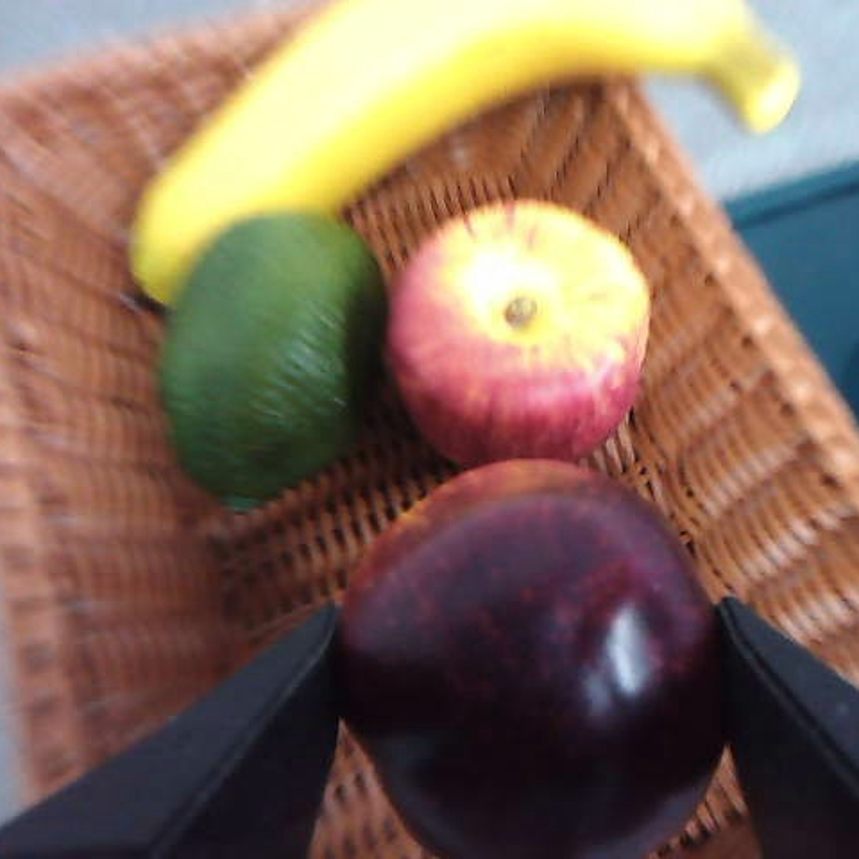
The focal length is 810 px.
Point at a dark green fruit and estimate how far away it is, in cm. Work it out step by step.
Pixel: (271, 358)
Endpoints: (261, 503), (279, 216)
Apparent size = sqrt((279 - 261)^2 + (503 - 216)^2) = 288 px
True size ≈ 7.7 cm
Distance from the camera = focal length * true size / apparent size = 810 * 7.7 / 288 = 21.7 cm
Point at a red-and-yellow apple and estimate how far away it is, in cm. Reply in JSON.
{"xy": [518, 331], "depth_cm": 19.7}
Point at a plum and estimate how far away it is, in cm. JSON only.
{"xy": [530, 657], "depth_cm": 9.6}
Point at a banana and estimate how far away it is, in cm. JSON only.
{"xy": [432, 90], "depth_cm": 22.8}
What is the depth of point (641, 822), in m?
0.10
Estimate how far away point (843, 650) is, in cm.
20.4
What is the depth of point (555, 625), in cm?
9.7
